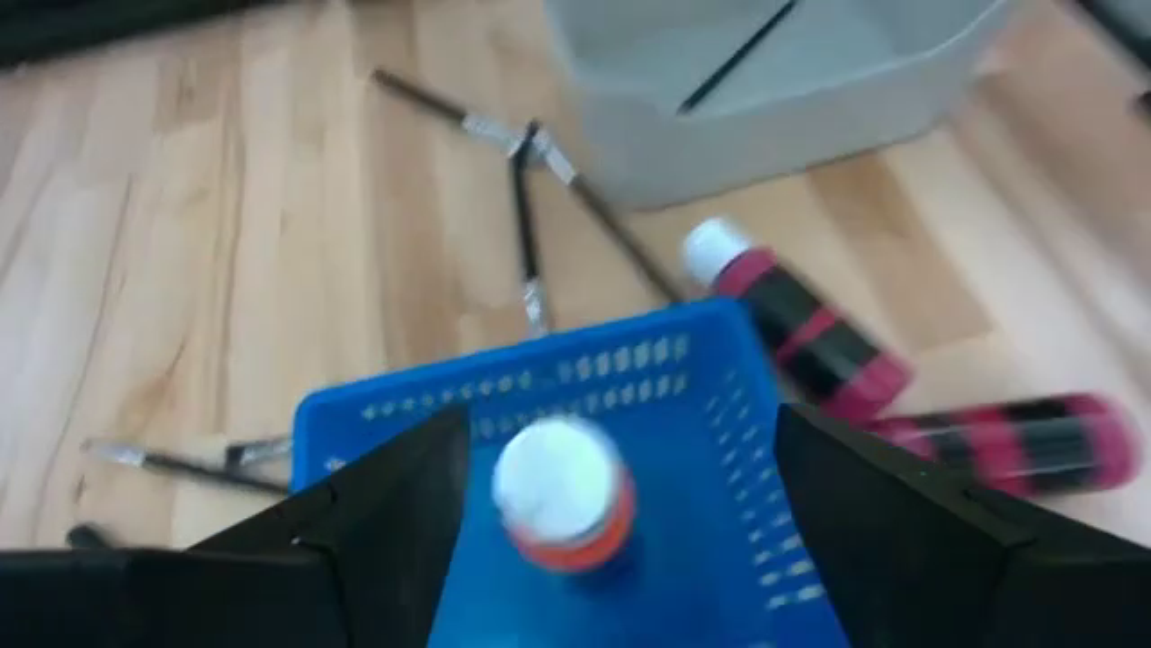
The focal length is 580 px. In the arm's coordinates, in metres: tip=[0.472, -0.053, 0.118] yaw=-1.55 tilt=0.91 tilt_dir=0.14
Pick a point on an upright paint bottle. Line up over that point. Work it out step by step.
Upright paint bottle: pixel (560, 495)
Spot straight below the gripper: (659, 555)
Gap right in the image ≈ -0.018 m
Gap up in the image ≈ -0.006 m, ignoring height (the point only appears above the landing spot because of the viewpoint)
Image right, in the arm's axes = (cos(yaw), sin(yaw)) = (cos(-1.55), sin(-1.55)) = (0.021, -1.000)
Image up, in the arm's axes = (-sin(yaw), cos(yaw)) = (1.000, 0.021)
Move = gap right × image right + gap up × image up = -0.018 × (0.021, -1.000) + (-0.006) × (1.000, 0.021) = (-0.006, 0.018) m
New position = tip + move = (0.472, -0.053) + (-0.006, 0.018) = (0.466, -0.035) m
Length of the move = √((-0.006)² + 0.018²) = 0.019 m
Lined up already (within 0.02 m)? 0.019 < 0.02, so yes
